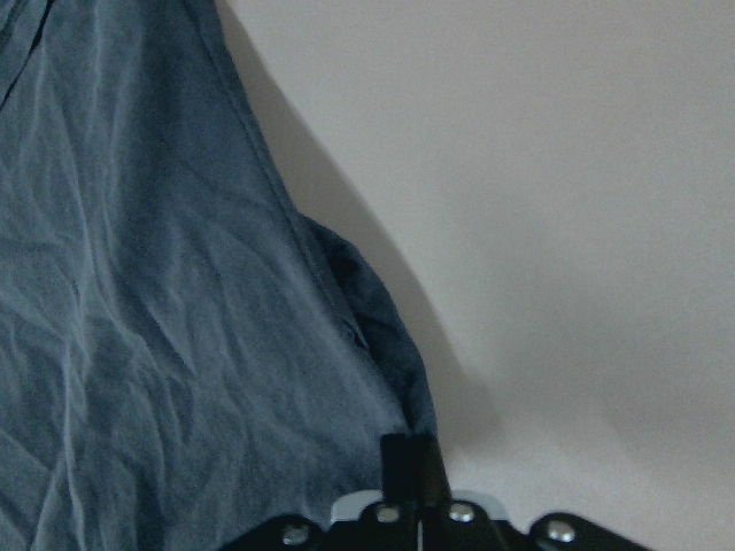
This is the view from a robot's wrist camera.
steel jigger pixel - No steel jigger visible
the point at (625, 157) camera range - 159 mm
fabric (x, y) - (173, 287)
